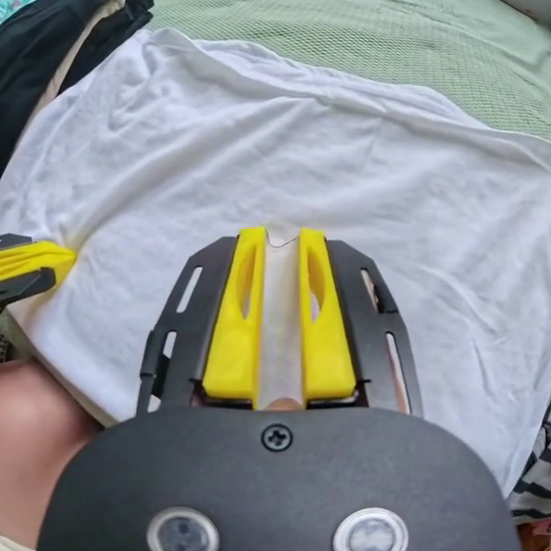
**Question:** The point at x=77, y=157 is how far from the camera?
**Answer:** 0.197m

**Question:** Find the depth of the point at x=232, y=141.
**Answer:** 0.190m

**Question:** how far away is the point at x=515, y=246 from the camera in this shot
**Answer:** 0.151m

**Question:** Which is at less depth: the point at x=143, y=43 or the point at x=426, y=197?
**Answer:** the point at x=426, y=197

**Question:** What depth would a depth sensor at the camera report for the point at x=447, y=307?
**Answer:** 0.152m

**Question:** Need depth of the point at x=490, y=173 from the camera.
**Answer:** 0.163m

